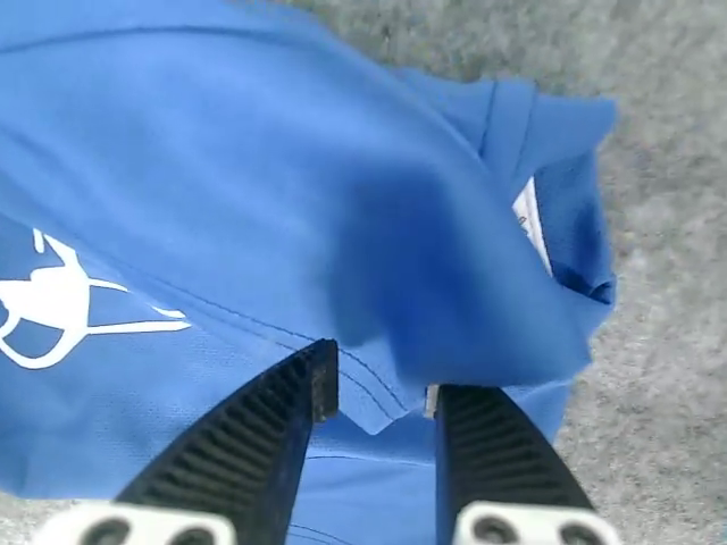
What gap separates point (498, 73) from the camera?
0.12 meters

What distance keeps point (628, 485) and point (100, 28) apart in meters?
0.23

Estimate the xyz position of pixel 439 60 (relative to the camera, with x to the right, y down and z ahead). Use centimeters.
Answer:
(1.5, -4.9, 11.9)

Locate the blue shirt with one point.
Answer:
(206, 170)

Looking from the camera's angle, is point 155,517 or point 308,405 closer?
point 155,517

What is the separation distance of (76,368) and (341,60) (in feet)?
0.42

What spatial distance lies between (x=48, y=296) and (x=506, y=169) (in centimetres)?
13.4

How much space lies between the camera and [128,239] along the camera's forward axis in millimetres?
141

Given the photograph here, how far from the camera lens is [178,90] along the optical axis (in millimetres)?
118

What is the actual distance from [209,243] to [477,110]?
0.257 ft

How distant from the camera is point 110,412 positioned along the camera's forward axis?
0.17 metres

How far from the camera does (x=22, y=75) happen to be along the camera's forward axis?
11.9cm

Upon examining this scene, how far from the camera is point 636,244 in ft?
0.47

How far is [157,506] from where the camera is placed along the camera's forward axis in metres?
0.08

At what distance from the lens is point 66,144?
12.7 centimetres

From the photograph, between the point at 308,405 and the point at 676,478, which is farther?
the point at 676,478

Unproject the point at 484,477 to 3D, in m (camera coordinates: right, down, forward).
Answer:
(0.018, 0.034, 0.086)

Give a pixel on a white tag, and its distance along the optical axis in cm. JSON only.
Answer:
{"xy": [528, 221], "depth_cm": 13.0}

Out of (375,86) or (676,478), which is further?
(676,478)
